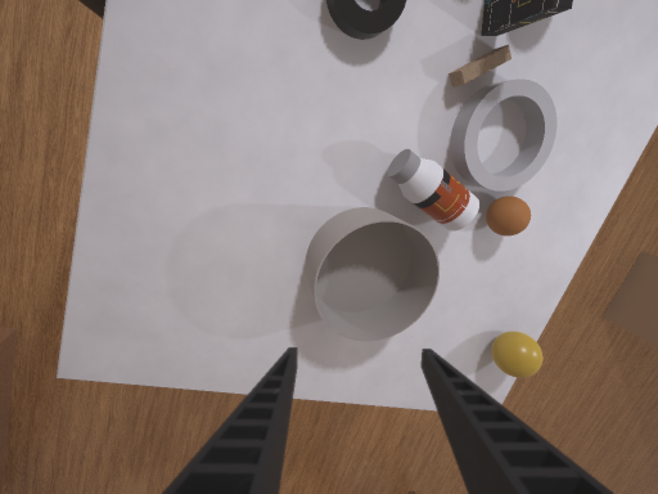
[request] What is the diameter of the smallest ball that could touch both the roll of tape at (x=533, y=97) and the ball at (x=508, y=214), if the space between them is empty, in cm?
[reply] 0.8
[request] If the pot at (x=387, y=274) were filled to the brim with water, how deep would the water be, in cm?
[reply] 5.1
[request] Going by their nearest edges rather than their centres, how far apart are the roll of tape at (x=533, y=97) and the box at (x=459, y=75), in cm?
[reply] 1.5
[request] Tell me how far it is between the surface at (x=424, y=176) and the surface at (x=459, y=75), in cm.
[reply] 9.7
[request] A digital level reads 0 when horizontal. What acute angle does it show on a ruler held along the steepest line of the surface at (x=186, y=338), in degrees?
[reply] 0
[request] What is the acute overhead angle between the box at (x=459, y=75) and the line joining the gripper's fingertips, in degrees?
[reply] 26
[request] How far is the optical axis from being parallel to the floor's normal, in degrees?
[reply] 24
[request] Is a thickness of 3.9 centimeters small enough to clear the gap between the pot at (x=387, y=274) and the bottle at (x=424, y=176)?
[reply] No
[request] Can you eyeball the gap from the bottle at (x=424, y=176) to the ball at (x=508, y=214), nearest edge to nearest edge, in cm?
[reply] 3.0
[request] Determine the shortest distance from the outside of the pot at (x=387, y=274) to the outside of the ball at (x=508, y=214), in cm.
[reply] 8.4
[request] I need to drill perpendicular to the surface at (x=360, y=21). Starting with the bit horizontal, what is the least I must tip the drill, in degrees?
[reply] 90
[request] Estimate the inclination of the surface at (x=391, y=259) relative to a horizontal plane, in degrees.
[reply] 0
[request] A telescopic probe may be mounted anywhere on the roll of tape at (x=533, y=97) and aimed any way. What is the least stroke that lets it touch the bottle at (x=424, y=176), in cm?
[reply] 1.2
